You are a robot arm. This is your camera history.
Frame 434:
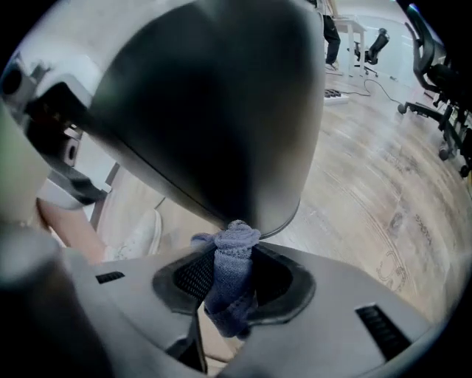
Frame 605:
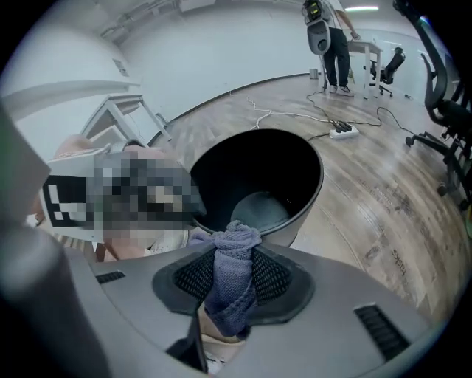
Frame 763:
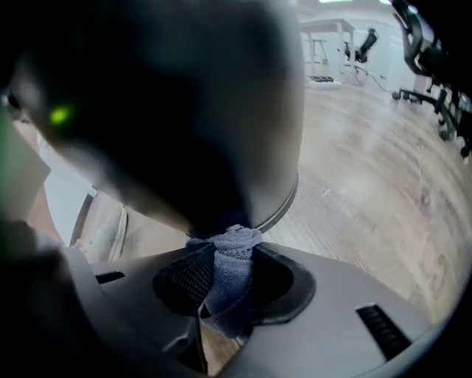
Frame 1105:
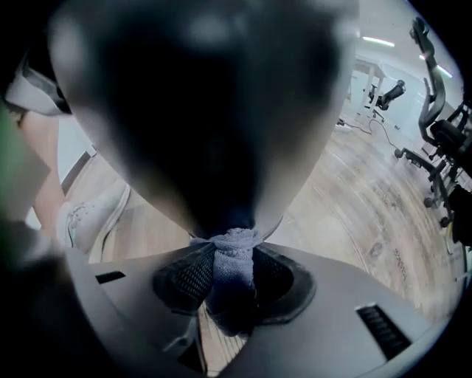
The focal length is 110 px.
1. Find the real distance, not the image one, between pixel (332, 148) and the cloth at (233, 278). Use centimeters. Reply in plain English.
It's about 50.9 cm.
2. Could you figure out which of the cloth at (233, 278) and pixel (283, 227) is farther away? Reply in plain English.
Pixel (283, 227), by depth.
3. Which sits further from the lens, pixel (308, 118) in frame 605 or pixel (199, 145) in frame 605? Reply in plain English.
Looks like pixel (199, 145) in frame 605.
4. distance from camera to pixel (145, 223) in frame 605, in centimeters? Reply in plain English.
I'd estimate 12.2 cm.
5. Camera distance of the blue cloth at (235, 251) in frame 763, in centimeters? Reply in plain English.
It's roughly 8.4 cm from the lens.
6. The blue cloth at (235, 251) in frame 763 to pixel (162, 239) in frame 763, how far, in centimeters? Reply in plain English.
approx 14.7 cm
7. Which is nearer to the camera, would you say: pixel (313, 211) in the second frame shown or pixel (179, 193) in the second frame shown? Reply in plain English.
Pixel (179, 193) in the second frame shown is in front.
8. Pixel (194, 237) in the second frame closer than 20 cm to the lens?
yes
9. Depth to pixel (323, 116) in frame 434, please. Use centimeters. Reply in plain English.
Close to 33.7 cm.
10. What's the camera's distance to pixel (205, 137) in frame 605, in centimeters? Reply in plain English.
99.9 cm, roughly.
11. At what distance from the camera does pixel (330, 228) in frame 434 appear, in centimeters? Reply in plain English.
Approximately 16.9 cm.
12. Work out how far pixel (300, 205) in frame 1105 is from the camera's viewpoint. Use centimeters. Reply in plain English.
Depth: 20.7 cm.
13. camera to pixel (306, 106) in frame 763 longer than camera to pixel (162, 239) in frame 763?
yes
